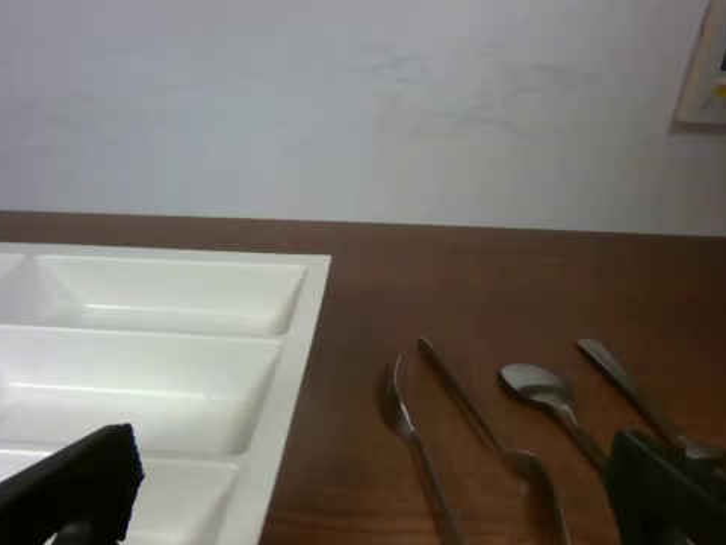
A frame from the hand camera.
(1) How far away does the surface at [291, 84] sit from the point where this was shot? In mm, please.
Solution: 556
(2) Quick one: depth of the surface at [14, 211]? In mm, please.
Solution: 639
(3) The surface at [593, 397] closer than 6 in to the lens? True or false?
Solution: False
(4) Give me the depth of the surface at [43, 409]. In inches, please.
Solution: 13.2
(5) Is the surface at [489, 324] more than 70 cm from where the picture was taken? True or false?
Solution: False
